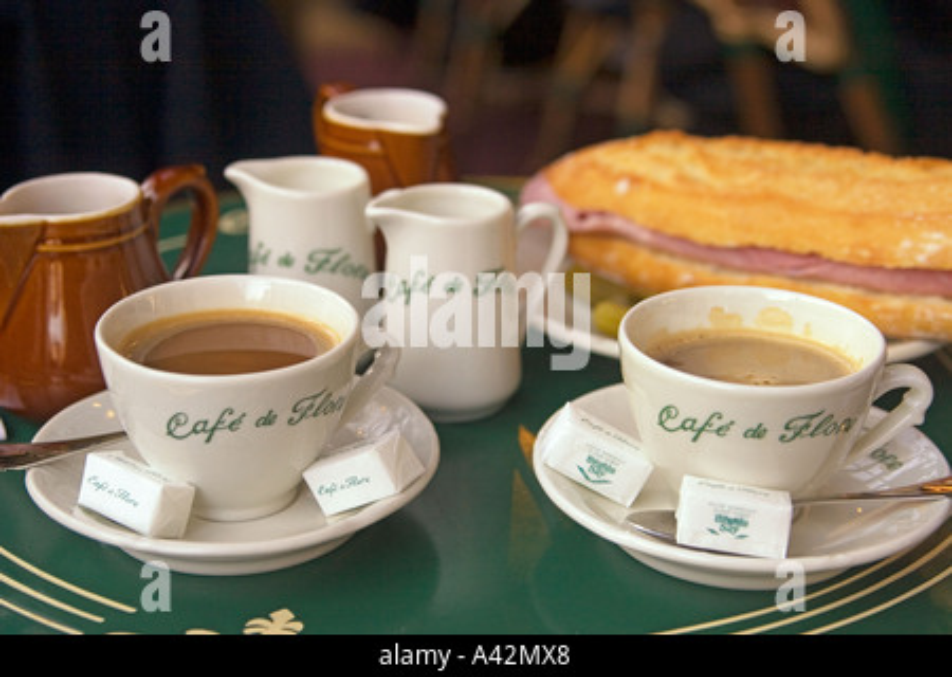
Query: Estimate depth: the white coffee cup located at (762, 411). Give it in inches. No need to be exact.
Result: The white coffee cup located at (762, 411) sits about 23 in away.
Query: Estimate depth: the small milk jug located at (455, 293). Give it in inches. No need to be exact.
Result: The small milk jug located at (455, 293) sits about 27 in away.
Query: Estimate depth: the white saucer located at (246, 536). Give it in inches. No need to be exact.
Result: The white saucer located at (246, 536) sits about 24 in away.
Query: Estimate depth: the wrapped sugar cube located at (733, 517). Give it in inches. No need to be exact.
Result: The wrapped sugar cube located at (733, 517) sits about 23 in away.
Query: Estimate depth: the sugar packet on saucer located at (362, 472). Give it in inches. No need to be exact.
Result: The sugar packet on saucer located at (362, 472) sits about 24 in away.
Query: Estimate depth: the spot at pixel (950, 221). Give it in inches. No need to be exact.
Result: The spot at pixel (950, 221) sits about 29 in away.
